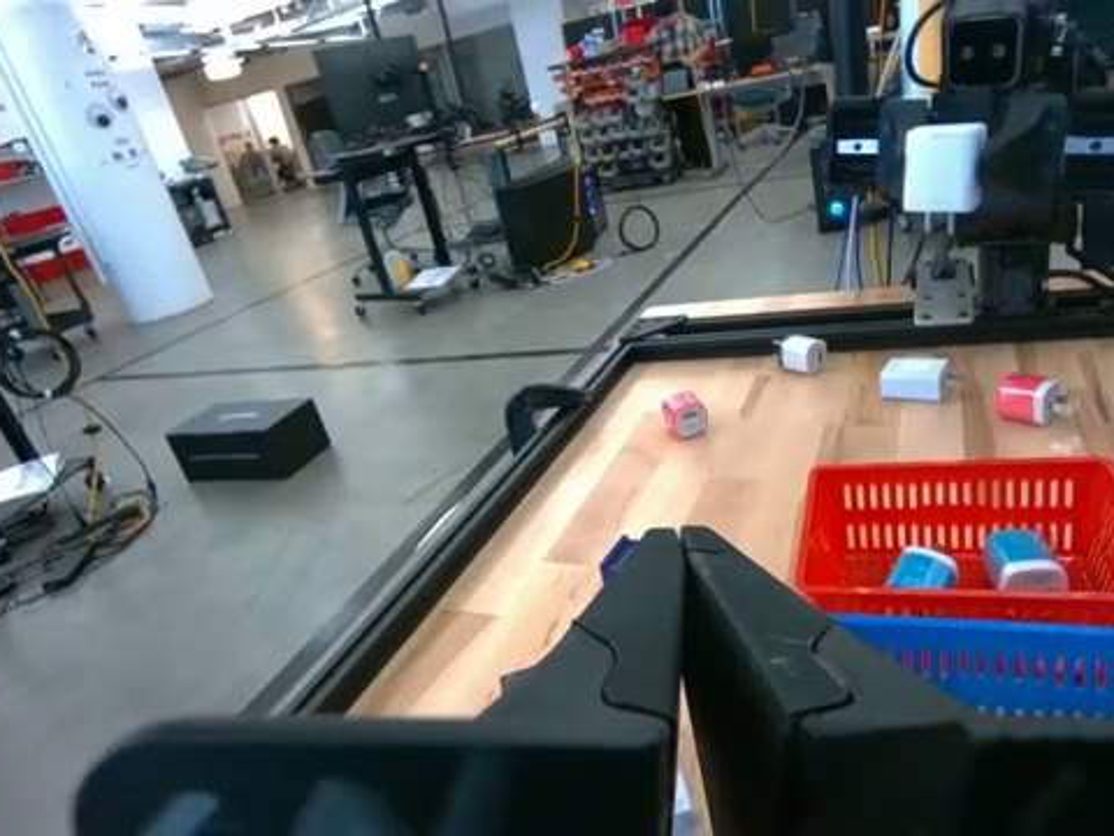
For the small white block located at column 915, row 375 to reach the black block located at column 249, row 440, which depth direction relative to the camera is needed: farther or closer?

farther

Seen from the camera, does the black block located at column 249, row 440 appear farther or closer than the red basket located at column 885, row 507?

farther

In image coordinates, is the black block located at column 249, row 440 located right or left of the small white block located at column 915, row 375?

left

Is the red basket located at column 885, row 507 to the left or right of the black block located at column 249, row 440 in the image?

right

The red basket located at column 885, row 507 remains still. In the picture, must the small white block located at column 915, row 375 travel down or up to get to it?

down

